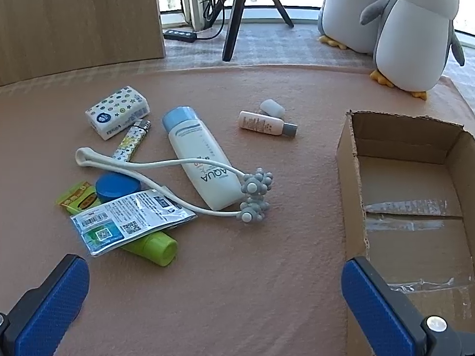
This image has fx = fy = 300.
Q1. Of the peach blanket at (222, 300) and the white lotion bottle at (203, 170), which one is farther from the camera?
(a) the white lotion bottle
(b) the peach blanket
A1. a

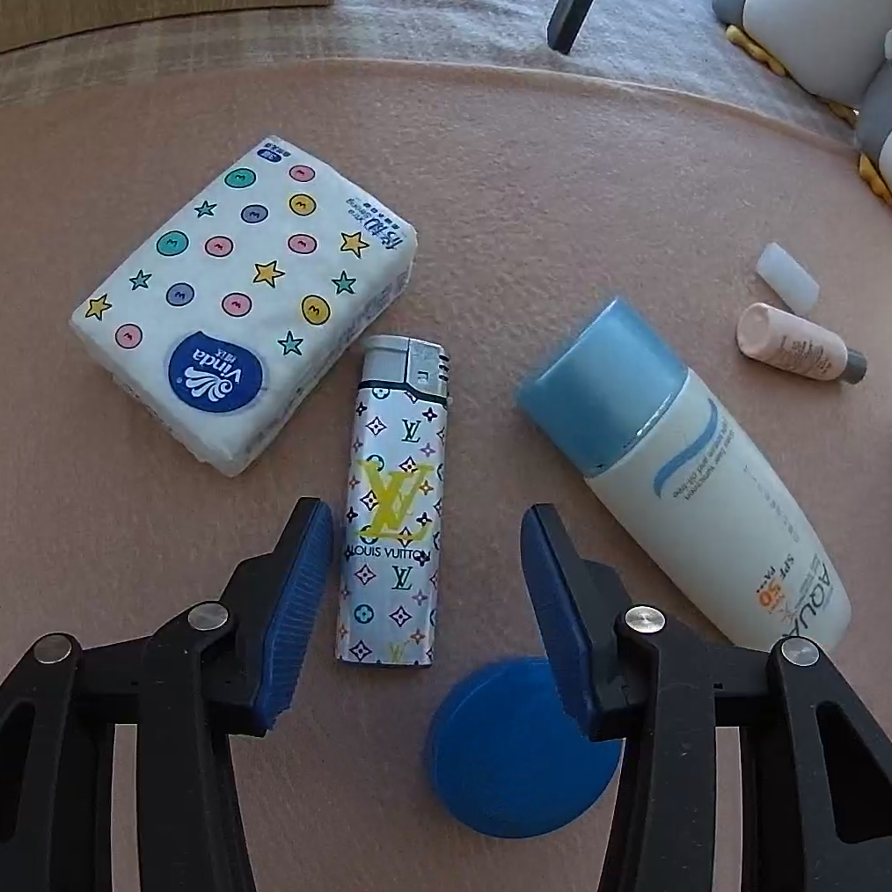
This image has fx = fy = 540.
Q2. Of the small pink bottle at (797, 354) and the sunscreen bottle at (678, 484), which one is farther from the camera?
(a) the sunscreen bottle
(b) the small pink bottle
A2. b

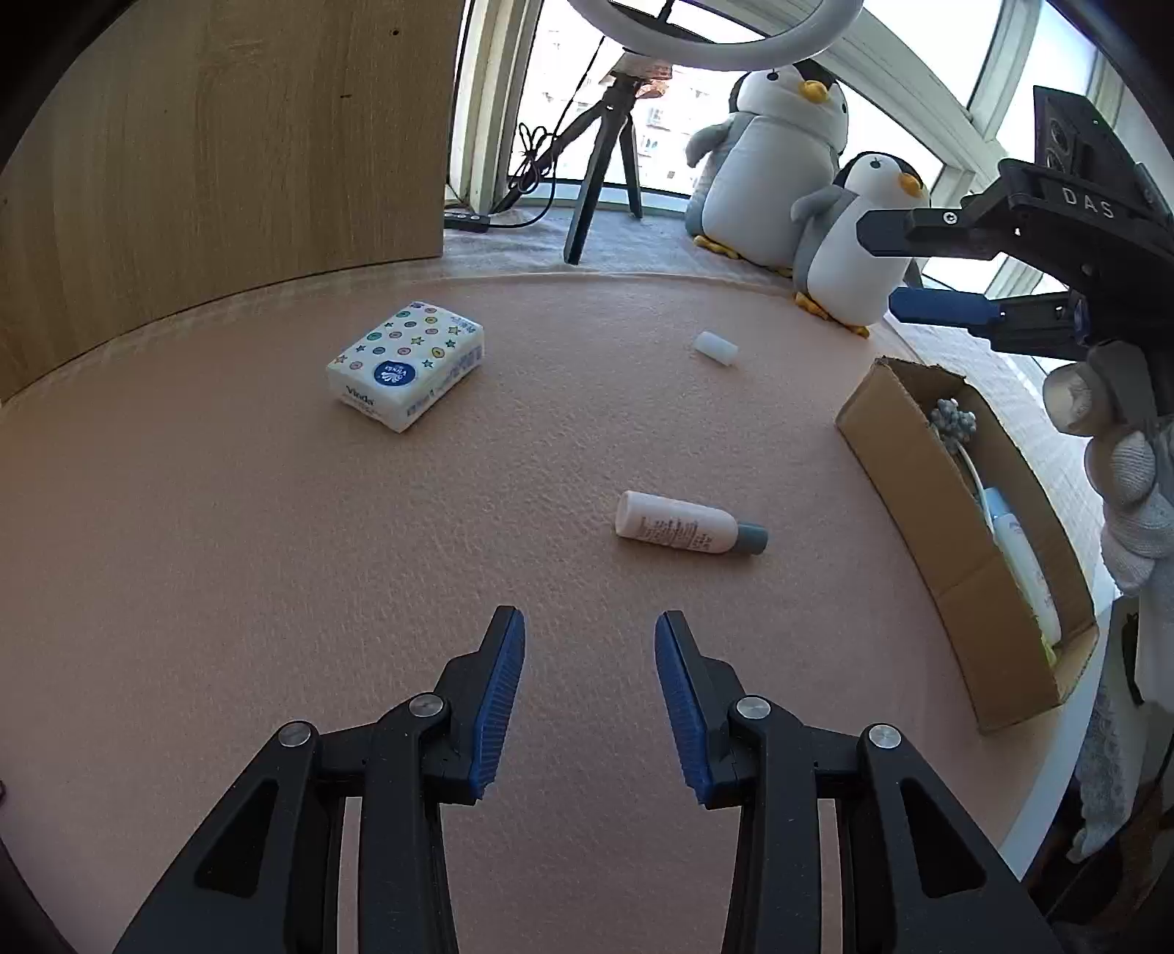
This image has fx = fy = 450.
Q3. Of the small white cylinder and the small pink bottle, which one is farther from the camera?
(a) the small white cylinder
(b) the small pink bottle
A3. a

